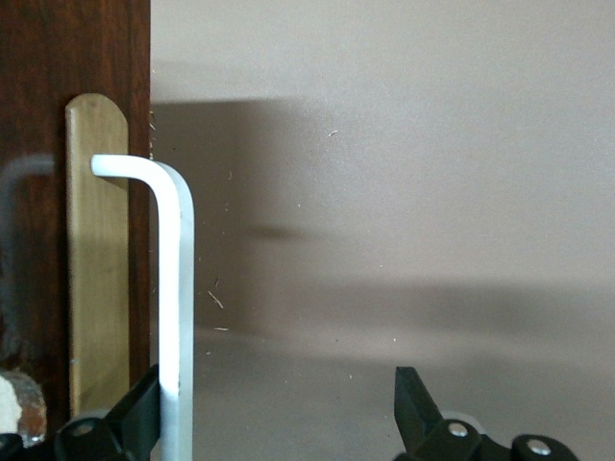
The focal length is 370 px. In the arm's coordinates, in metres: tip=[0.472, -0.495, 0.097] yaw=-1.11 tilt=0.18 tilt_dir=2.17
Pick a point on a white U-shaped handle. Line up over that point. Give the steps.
White U-shaped handle: pixel (171, 192)
Spot straight below the gripper: (323, 303)
Gap right in the image ≈ -0.028 m
Gap up in the image ≈ 0.081 m
Image right, in the arm's axes = (cos(yaw), sin(yaw)) = (cos(-1.11), sin(-1.11)) = (0.445, -0.896)
Image up, in the arm's axes = (-sin(yaw), cos(yaw)) = (0.896, 0.445)
Move = gap right × image right + gap up × image up = -0.028 × (0.445, -0.896) + 0.081 × (0.896, 0.445) = (0.060, 0.061) m
New position = tip + move = (0.472, -0.495) + (0.060, 0.061) = (0.532, -0.434) m
Distance to move = √(0.060² + 0.061²) = 0.086 m
Lined up before moving (within 0.02 m)? 0.086 ≥ 0.02, so no
